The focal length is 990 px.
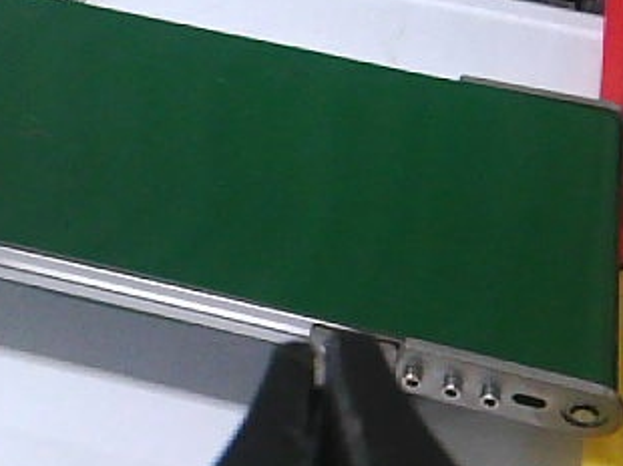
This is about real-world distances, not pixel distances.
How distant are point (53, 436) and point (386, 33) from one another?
0.307m

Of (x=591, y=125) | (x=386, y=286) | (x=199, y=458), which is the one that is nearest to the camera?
(x=386, y=286)

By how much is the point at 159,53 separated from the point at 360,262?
0.490 ft

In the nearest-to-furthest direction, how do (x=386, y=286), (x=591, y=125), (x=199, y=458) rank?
1. (x=386, y=286)
2. (x=199, y=458)
3. (x=591, y=125)

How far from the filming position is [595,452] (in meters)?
0.383

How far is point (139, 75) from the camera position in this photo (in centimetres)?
44.6

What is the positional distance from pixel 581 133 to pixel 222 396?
194 millimetres

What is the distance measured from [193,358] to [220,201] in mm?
77

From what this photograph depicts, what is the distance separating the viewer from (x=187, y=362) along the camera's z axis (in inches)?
17.13

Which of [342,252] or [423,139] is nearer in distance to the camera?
[342,252]

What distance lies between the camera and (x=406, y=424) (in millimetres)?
93

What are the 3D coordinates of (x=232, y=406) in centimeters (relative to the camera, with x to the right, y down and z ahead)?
(-3.3, 7.2, 42.3)

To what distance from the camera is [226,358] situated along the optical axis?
0.438m

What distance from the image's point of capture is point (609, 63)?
529 mm

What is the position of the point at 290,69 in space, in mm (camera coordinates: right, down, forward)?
(-10, -76, 454)

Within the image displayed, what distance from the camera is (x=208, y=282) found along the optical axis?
374mm

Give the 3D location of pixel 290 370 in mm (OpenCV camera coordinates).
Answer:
(-2, 14, 104)

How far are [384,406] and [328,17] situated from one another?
51.9 centimetres

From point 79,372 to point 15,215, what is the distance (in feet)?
0.257

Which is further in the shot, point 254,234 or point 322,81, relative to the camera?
point 322,81

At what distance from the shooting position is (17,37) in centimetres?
46.0

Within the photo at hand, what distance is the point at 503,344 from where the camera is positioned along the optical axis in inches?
14.27

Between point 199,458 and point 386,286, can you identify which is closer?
point 386,286
